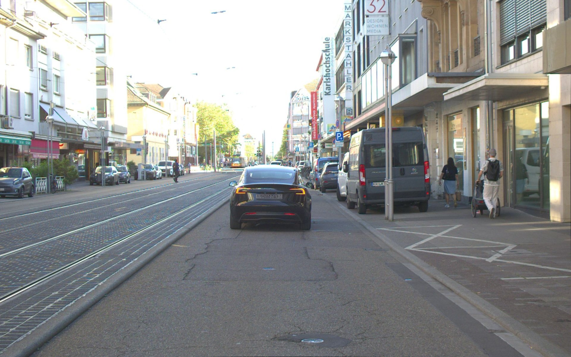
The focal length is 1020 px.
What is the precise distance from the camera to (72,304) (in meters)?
10.1

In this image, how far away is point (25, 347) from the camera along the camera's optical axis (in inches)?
312

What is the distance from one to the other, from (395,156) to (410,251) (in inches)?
368

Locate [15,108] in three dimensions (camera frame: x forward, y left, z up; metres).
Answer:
(62.66, 16.52, 4.04)

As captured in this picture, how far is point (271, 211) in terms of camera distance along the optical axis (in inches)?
866

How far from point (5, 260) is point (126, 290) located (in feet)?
12.2

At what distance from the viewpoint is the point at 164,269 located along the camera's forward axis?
46.6ft

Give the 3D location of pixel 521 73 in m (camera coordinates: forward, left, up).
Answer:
(23.60, -5.51, 2.32)

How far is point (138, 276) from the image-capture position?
13.1 meters

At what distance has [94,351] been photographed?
8171 millimetres

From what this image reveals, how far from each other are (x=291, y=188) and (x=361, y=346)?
1384 centimetres

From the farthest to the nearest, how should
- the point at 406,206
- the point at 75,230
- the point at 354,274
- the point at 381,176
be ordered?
the point at 406,206 → the point at 381,176 → the point at 75,230 → the point at 354,274

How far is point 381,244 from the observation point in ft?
61.6

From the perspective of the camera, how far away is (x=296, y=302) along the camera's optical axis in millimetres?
10927

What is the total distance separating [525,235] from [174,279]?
27.7 feet

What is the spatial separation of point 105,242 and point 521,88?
11898 millimetres

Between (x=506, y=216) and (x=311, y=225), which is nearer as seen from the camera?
(x=311, y=225)

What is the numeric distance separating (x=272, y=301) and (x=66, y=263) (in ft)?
14.6

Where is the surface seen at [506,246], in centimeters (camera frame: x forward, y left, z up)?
(1774, -387, -123)

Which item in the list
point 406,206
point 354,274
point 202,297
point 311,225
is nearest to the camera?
point 202,297

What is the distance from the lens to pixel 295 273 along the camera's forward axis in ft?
45.5

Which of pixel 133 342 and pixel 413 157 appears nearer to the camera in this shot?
pixel 133 342
